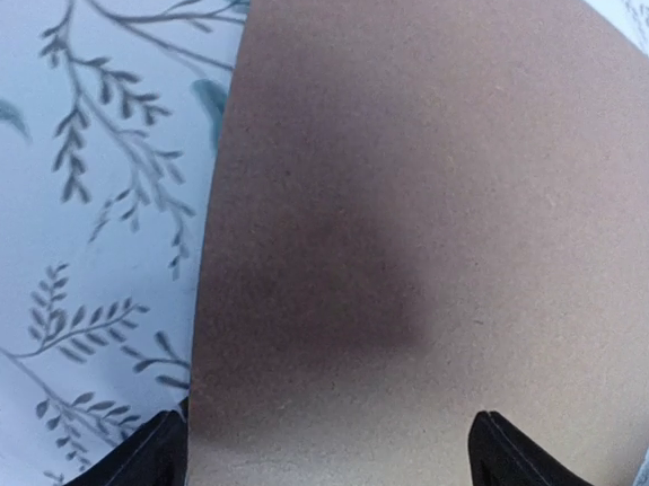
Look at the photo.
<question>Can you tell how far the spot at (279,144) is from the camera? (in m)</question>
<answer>0.099 meters from the camera.</answer>
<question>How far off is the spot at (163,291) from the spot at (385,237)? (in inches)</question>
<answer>I'd say 2.5 inches.</answer>
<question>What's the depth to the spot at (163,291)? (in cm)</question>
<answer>It's 9.2 centimeters away.</answer>
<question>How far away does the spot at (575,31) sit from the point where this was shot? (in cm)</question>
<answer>13.5 centimeters, roughly.</answer>
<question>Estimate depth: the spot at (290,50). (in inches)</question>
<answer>3.9 inches from the camera.</answer>
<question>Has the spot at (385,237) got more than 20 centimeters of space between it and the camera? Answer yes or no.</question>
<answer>no</answer>
